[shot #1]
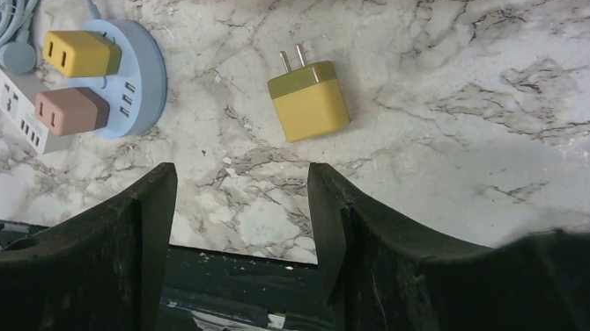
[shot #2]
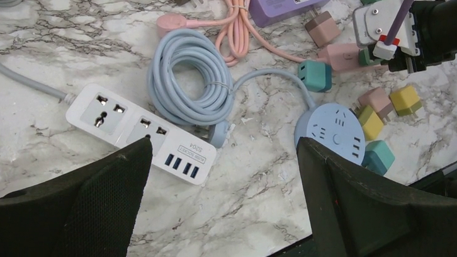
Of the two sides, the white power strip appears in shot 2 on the left.
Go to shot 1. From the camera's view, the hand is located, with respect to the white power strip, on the right.
